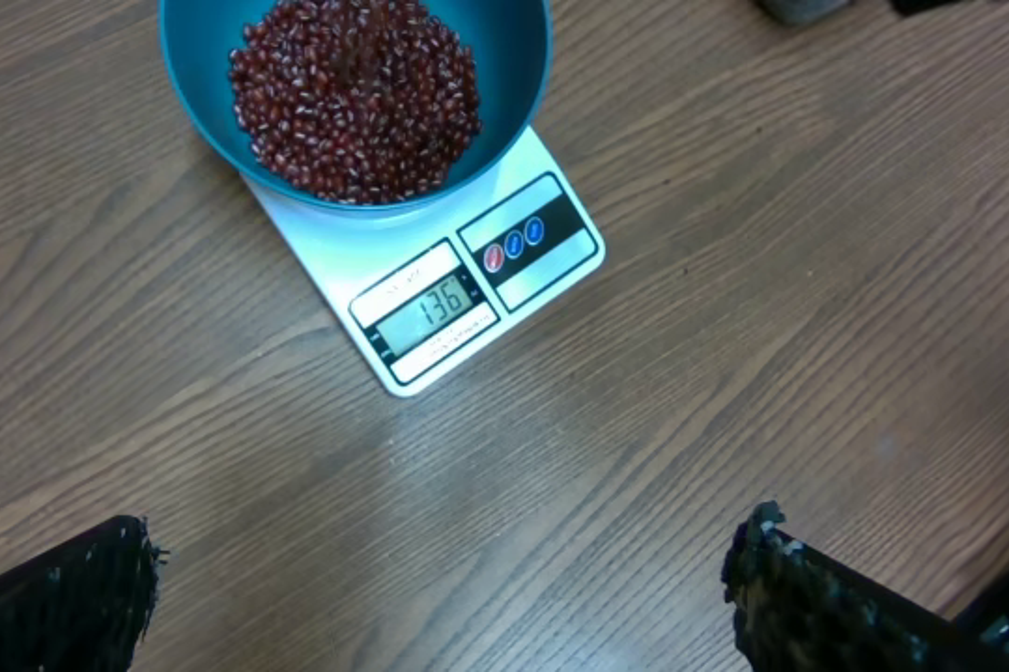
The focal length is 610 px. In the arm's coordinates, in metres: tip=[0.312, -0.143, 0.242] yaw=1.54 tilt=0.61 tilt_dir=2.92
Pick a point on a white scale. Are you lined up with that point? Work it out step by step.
White scale: at (434, 277)
Spot straight below the gripper: (389, 458)
Gap right in the picture ≈ 0.021 m
Gap up in the picture ≈ 0.100 m
Picture right, in the arm's axes = (cos(yaw), sin(yaw)) = (cos(1.54), sin(1.54)) = (0.031, 1.000)
Picture up, in the arm's axes = (-sin(yaw), cos(yaw)) = (-1.000, 0.031)
Move = gap right * picture right + gap up * picture up = 0.021 * (0.031, 1.000) + 0.100 * (-1.000, 0.031) = (-0.099, 0.024) m
New position = tip + move = (0.312, -0.143) + (-0.099, 0.024) = (0.213, -0.119) m
Distance to move = sqrt((-0.099)^2 + 0.024^2) = 0.102 m
Lined up (within 0.02 m)? 0.102 >= 0.02, so no
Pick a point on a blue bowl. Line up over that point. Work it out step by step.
Blue bowl: at (499, 43)
Spot straight below the gripper: (389, 458)
Gap right in the picture ≈ 0.047 m
Gap up in the picture ≈ 0.213 m
Picture right, in the arm's axes = (cos(yaw), sin(yaw)) = (cos(1.54), sin(1.54)) = (0.031, 1.000)
Picture up, in the arm's axes = (-sin(yaw), cos(yaw)) = (-1.000, 0.031)
Move = gap right * picture right + gap up * picture up = 0.047 * (0.031, 1.000) + 0.213 * (-1.000, 0.031) = (-0.212, 0.054) m
New position = tip + move = (0.312, -0.143) + (-0.212, 0.054) = (0.100, -0.089) m
Distance to move = sqrt((-0.212)^2 + 0.054^2) = 0.219 m
Lined up before moving (within 0.02 m)? 0.219 >= 0.02, so no
